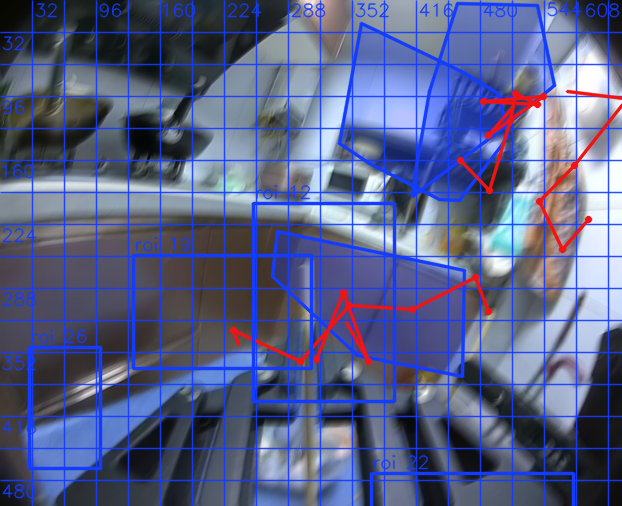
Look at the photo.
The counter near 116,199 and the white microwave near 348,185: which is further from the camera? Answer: The white microwave
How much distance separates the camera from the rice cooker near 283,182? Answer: Around 136.0 centimeters
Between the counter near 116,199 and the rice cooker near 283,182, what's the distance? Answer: Around 114.8 centimeters
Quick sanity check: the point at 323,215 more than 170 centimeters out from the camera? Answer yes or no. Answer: No
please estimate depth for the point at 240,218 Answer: Around 65.4 centimeters
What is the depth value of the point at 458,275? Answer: Around 87.2 centimeters
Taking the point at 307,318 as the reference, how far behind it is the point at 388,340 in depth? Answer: Around 91.3 centimeters
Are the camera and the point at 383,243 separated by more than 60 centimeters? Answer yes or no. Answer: Yes
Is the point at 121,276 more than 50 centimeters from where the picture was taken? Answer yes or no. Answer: No
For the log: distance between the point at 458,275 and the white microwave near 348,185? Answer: Around 94.3 centimeters
